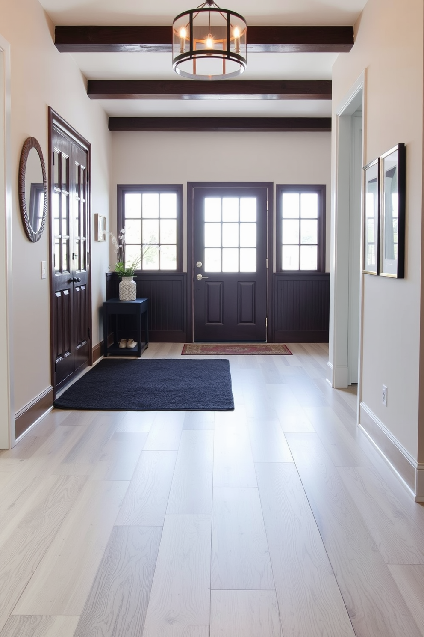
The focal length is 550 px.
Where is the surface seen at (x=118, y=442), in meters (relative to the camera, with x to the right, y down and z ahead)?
(-0.58, 0.77, 3.42)

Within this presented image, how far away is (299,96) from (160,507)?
455 centimetres

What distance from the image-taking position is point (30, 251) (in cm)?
379

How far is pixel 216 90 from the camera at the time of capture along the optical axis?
5.50 m

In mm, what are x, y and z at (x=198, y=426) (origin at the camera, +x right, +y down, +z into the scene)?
(-94, 733, 3742)

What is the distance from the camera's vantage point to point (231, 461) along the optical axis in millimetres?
3096

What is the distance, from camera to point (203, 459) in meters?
3.13

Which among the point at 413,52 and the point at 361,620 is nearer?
the point at 361,620

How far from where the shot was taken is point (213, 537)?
2240 mm

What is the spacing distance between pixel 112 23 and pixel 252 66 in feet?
4.79

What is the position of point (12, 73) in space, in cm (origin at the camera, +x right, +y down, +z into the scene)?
(-122, -150, 338)

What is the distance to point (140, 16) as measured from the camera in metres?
4.13

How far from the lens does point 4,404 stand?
3293mm

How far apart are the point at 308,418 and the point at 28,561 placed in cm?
233

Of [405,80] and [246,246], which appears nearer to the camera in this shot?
[405,80]

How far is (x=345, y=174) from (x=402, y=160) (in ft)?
6.52

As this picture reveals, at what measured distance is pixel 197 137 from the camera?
23.8 ft

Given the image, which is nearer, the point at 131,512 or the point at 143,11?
the point at 131,512

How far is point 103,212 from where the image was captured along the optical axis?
6.71 metres

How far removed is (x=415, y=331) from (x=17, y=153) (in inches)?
102

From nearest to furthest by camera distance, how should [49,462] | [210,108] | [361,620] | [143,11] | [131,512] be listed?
1. [361,620]
2. [131,512]
3. [49,462]
4. [143,11]
5. [210,108]

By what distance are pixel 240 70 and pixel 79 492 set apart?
2494 millimetres

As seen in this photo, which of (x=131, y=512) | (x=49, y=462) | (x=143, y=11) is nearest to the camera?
(x=131, y=512)
